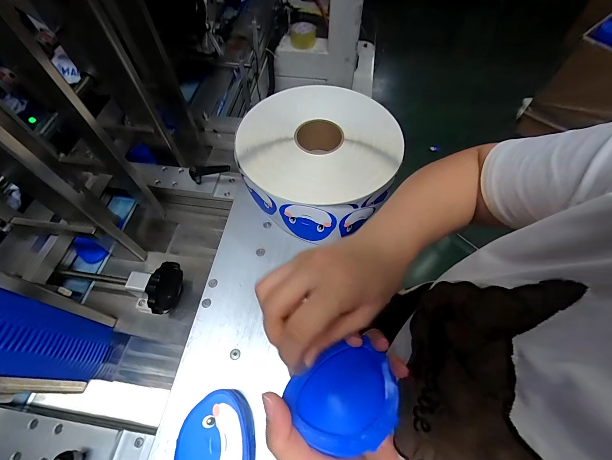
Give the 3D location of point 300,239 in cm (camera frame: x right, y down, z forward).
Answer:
(-0.8, 1.5, 45.9)

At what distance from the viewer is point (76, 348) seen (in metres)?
0.38

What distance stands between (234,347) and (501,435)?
0.30 metres

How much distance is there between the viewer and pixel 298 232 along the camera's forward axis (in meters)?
0.45

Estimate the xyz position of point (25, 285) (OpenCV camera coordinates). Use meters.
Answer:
(-0.297, 0.058, 0.306)

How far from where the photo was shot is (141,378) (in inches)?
15.98

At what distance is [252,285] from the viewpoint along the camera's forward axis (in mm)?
421

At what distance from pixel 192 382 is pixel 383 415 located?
0.26m

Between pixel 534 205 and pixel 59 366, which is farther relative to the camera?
pixel 59 366

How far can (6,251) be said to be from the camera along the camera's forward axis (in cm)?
43.5

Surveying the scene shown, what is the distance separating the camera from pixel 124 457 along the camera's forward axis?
33.3 cm

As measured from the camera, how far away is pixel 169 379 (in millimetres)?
407

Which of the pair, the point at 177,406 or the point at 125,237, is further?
the point at 125,237

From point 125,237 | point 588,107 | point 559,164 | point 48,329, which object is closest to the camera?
point 559,164

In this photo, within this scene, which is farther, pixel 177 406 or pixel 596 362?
pixel 177 406

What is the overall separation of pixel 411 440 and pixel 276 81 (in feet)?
3.67

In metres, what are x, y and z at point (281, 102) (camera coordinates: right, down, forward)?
(-0.046, -0.237, 0.537)

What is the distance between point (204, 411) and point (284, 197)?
276 millimetres

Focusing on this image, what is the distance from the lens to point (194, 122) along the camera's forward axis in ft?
2.01

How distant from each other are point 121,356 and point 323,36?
1103mm

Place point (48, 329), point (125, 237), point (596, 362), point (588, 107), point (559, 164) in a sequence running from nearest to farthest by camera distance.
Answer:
1. point (596, 362)
2. point (559, 164)
3. point (48, 329)
4. point (125, 237)
5. point (588, 107)

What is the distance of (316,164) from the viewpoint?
1.473 ft

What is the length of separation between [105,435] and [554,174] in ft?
1.75
